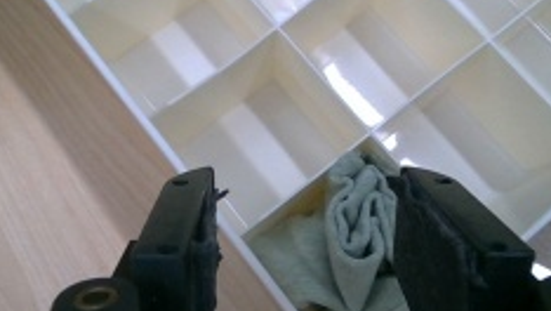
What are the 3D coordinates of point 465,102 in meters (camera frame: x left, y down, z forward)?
(-0.090, -0.025, 0.247)

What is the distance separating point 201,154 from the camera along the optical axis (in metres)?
0.241

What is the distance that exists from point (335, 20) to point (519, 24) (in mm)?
82

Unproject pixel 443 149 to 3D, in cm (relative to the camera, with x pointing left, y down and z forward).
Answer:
(-8.0, -0.3, 24.4)

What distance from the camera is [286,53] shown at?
8.53 inches

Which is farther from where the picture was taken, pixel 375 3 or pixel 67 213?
pixel 375 3

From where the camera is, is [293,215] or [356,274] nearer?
[356,274]

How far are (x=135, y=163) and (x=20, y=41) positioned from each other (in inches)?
3.54

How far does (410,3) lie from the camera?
23.5 cm

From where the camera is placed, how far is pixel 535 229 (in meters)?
0.159

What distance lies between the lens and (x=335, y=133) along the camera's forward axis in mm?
228

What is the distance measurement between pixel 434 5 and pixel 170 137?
12.7 cm

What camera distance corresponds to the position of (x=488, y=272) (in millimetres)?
69

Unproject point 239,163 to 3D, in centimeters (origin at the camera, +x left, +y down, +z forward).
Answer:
(1.7, 0.4, 24.1)

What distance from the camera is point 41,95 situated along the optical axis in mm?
250

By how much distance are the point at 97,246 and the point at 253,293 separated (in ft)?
0.244

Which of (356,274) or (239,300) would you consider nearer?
(356,274)

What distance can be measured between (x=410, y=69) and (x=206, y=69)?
0.101 meters

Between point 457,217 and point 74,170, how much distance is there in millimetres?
202

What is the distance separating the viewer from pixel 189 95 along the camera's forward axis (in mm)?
202

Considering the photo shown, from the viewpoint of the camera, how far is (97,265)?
228 mm

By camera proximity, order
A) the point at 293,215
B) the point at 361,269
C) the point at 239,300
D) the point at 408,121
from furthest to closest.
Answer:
the point at 408,121
the point at 239,300
the point at 293,215
the point at 361,269

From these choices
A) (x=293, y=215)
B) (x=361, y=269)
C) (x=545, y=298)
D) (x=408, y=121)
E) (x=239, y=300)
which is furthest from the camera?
(x=408, y=121)
